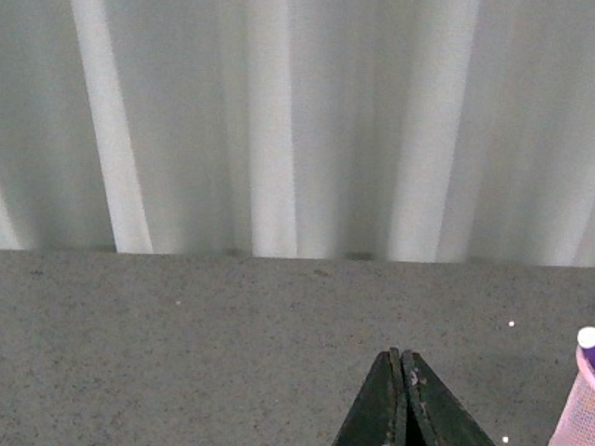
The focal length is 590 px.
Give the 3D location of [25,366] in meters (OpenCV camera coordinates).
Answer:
(-0.217, 0.116, 0.480)

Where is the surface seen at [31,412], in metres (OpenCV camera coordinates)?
(-0.195, 0.140, 0.438)

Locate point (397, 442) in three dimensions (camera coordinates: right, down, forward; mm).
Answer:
(13, 28, 74)

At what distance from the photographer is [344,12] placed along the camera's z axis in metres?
0.51

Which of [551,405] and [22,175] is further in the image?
[22,175]

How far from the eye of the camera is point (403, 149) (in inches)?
22.53

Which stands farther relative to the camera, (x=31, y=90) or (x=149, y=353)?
(x=31, y=90)

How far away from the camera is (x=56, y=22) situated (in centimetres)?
55.3

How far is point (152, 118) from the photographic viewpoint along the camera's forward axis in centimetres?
55.4

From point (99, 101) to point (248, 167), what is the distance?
151mm

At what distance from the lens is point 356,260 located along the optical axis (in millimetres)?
628

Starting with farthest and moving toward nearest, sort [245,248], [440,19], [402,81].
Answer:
[245,248], [402,81], [440,19]

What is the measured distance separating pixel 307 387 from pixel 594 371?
0.21 m

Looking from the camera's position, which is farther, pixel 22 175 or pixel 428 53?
pixel 22 175

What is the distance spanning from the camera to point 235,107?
593 mm

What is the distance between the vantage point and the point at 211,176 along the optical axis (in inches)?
24.96

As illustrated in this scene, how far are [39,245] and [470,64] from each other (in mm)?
478

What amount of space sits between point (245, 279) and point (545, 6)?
379 millimetres

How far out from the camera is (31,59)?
1.873 ft

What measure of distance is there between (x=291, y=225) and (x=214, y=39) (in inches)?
7.53

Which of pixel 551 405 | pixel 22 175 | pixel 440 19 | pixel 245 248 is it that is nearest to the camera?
pixel 551 405

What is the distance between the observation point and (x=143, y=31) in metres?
0.52

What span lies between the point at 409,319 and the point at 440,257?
11.2 centimetres
